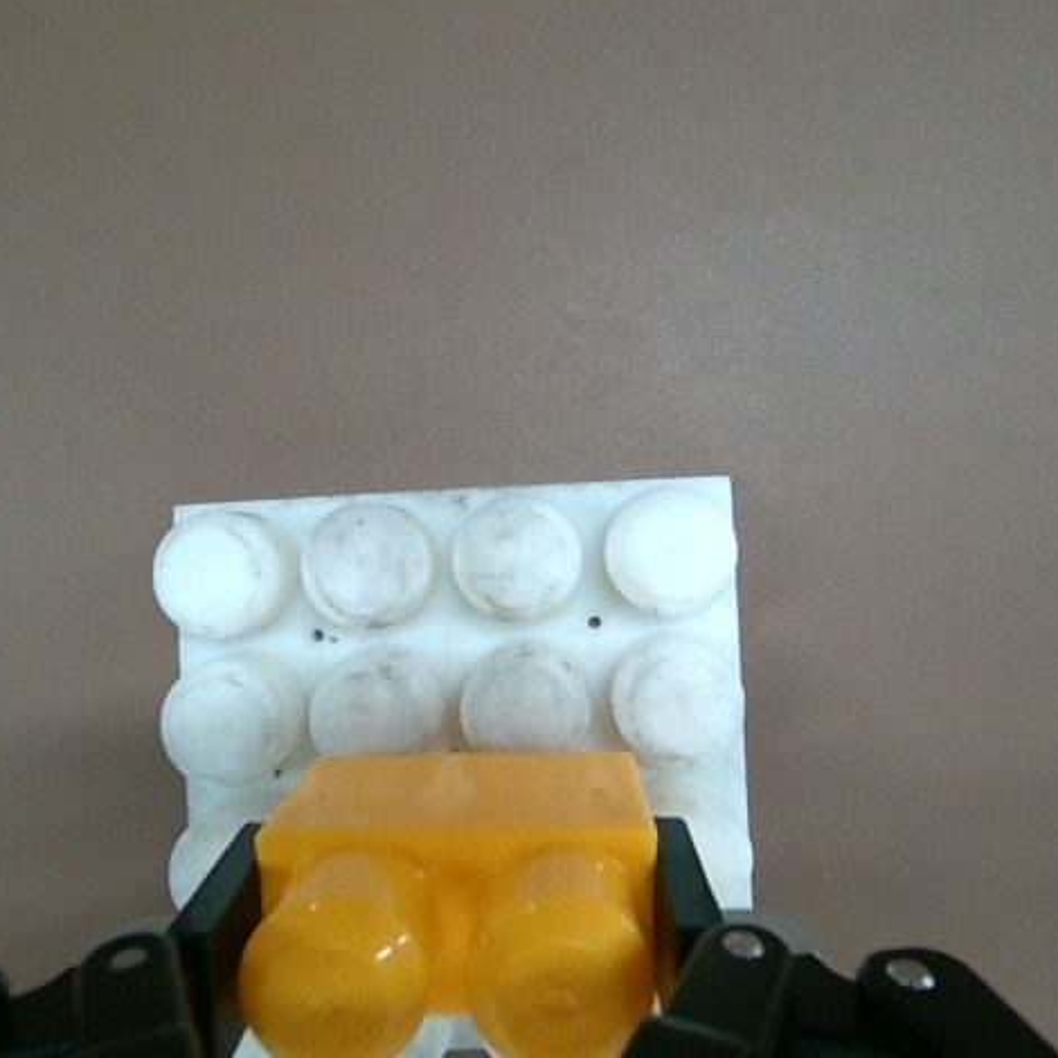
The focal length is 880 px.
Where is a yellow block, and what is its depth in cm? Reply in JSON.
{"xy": [440, 883], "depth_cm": 13.3}
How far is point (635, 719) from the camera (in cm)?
18.7
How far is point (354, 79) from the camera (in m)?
0.206
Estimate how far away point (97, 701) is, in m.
0.208
